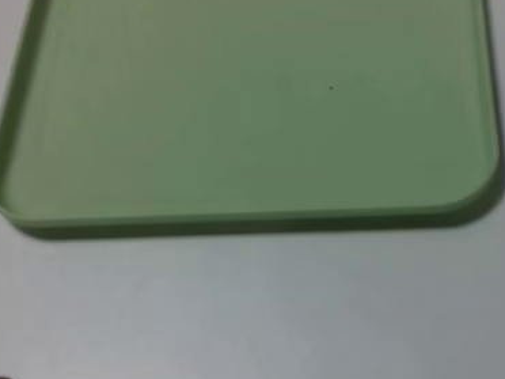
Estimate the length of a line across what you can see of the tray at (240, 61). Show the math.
Actual span ≈ 25.9 cm
Opposite edges: (15, 65), (489, 65)
Span in pixels = 489 - 15 = 474 px
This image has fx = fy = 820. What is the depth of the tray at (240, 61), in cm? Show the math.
Depth = focal length * actual span / span in pixels = 820 * 25.9 / 474 = 44.8 cm
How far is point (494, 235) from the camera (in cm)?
38.7
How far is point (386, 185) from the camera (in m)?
0.41
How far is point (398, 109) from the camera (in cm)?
43.0
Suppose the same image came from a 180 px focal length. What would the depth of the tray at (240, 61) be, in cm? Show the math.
Depth = focal length * actual span / span in pixels = 180 * 25.9 / 474 = 9.8 cm
